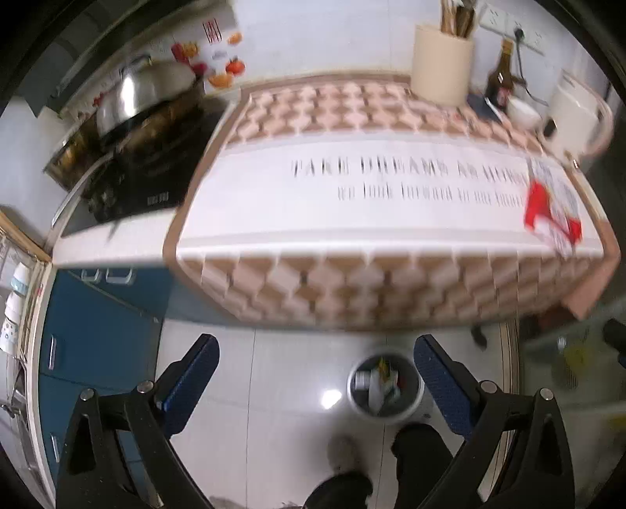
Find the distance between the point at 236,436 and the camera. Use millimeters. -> approximately 828 millimeters
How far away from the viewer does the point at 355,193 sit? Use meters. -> approximately 0.325 meters
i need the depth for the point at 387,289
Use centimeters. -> approximately 35.8 centimeters
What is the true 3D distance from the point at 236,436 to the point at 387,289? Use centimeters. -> approximately 96.1 centimeters
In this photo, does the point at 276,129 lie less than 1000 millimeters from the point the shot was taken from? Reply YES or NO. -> YES
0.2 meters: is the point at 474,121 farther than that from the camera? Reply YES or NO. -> YES
